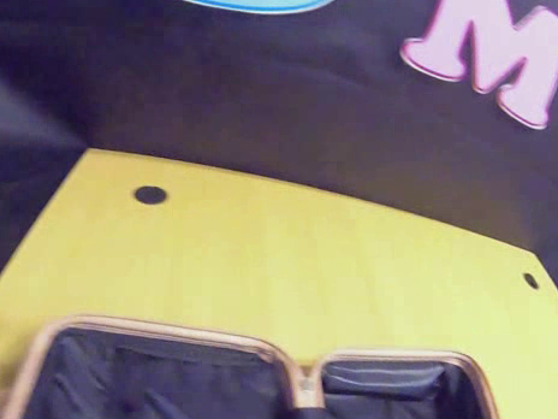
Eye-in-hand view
[request] Pixel 283,72 — depth? Measure in centimetres. Leave out the unit.
[reply] 51
[request] Pixel 22,9 — depth? Measure in centimetres. Leave out the unit.
[reply] 36
[request] Pixel 117,284 — depth? Measure in centimetres. Leave out the unit.
[reply] 42
[request] Pixel 59,129 — depth? Measure in centimetres. Leave out the unit.
[reply] 53
[request] Pixel 410,136 — depth? Measure in centimetres. Leave out the unit.
[reply] 61
